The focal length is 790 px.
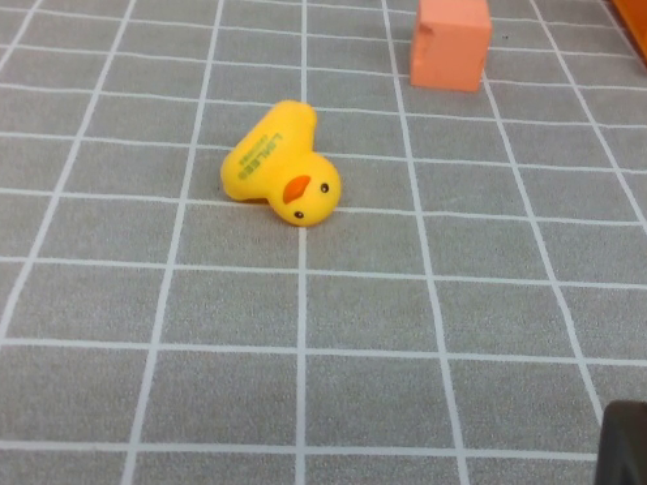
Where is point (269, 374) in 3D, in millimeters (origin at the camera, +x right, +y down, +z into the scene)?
(-19, 47, 278)

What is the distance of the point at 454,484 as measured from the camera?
0.253 meters

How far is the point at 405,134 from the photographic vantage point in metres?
0.414

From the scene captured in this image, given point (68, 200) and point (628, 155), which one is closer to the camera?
point (68, 200)

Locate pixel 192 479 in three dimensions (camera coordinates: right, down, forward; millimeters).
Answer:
(-40, 73, 243)

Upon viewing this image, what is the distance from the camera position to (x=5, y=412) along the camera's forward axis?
255 mm

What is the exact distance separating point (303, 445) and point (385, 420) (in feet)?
0.100

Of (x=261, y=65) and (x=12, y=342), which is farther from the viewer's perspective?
(x=261, y=65)

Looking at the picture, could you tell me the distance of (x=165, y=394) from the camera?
0.267 meters

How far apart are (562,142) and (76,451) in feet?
0.994

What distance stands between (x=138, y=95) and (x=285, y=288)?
0.506ft

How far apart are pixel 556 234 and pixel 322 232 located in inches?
4.39

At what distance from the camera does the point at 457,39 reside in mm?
436

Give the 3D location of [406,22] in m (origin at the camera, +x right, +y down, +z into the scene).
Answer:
(0.055, -0.144, 0.525)

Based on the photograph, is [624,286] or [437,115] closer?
[624,286]

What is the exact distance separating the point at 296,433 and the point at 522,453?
0.253 feet

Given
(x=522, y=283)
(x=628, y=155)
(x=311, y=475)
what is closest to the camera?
(x=311, y=475)

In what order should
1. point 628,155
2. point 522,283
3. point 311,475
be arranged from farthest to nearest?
point 628,155, point 522,283, point 311,475

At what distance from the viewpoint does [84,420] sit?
0.839 feet

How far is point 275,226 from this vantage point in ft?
1.123

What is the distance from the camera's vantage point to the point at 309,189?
1.088 feet

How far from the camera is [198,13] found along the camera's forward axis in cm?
49.0

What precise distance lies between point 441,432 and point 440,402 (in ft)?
0.044
